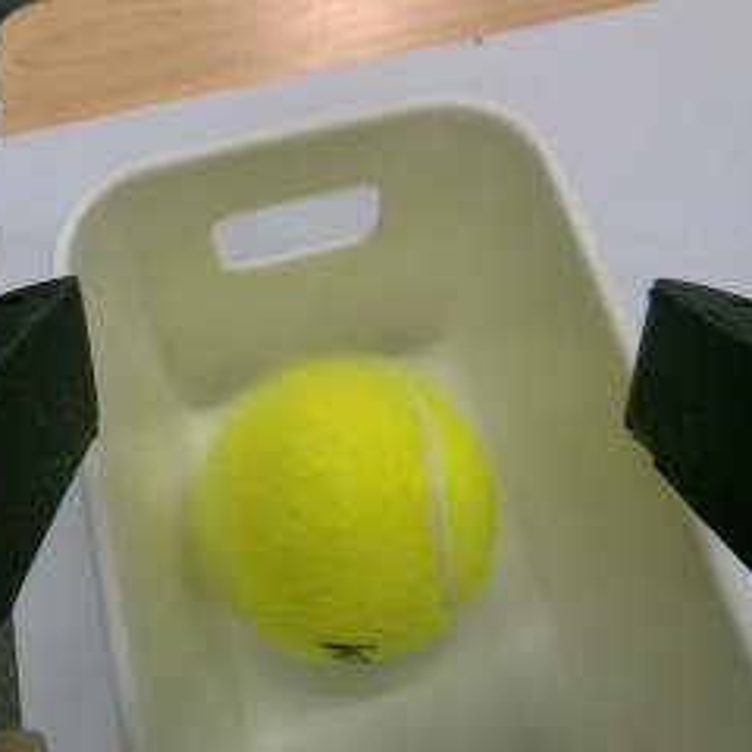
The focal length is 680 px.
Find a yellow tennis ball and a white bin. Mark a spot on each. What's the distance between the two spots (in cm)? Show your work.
Yellow tennis ball: pixel (346, 509), depth ≈ 14.3 cm
White bin: pixel (314, 133), depth ≈ 14.5 cm
Difference in the image plane ≈ 8.0 cm
Depth difference = 14.5 - 14.3 = 0.2 cm
Total distance = sqrt(difference in the image plane^2 + depth difference^2) = sqrt(8.0^2 + 0.2^2) = 8.0 cm
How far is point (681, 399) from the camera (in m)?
0.091
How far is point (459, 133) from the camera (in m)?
0.144
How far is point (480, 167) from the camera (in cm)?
14.9
